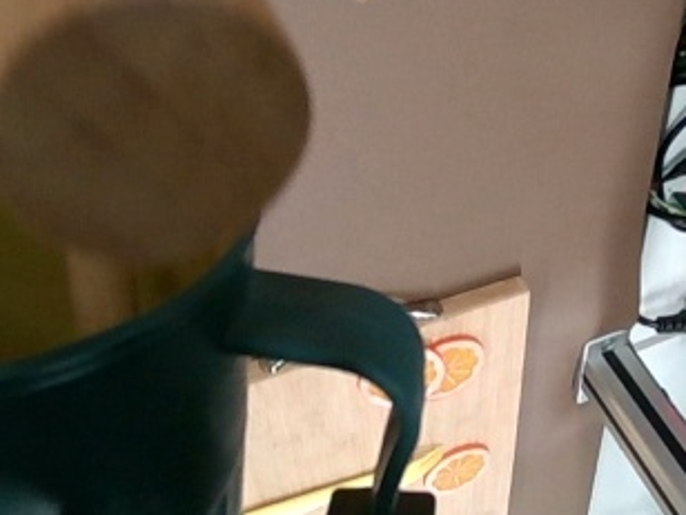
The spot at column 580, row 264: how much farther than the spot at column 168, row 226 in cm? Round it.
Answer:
51 cm
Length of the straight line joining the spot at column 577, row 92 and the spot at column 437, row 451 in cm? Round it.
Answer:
30 cm
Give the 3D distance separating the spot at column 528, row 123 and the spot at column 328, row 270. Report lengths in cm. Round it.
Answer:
14 cm
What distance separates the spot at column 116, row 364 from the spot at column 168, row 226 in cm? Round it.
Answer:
3 cm
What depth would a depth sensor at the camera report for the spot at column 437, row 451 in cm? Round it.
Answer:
65 cm
